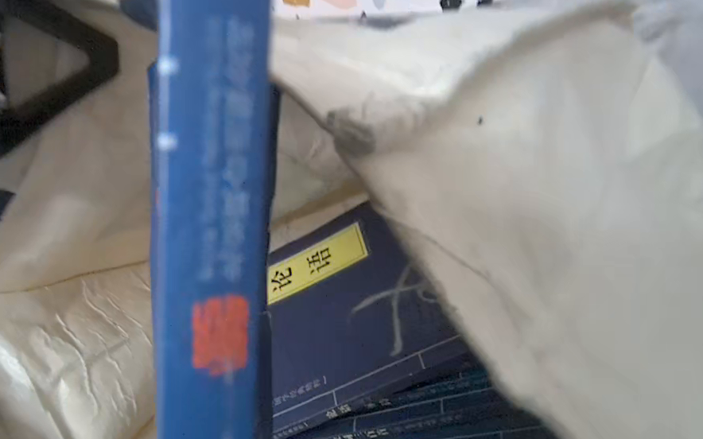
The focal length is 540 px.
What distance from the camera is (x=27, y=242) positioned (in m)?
0.232

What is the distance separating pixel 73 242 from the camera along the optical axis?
0.254 metres

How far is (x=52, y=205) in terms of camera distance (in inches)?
9.27

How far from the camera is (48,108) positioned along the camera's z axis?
0.204 m

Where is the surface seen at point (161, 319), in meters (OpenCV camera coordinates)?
(-0.017, 0.008, 0.044)

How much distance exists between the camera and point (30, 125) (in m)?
0.197

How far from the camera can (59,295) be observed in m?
0.253

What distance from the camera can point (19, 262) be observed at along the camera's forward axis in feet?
0.765

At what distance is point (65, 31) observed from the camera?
20.5 cm

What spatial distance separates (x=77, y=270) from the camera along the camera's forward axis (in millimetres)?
265

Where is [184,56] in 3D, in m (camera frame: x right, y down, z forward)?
(-0.014, -0.012, 0.042)

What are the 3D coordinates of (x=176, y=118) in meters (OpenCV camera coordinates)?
(-0.014, -0.008, 0.042)
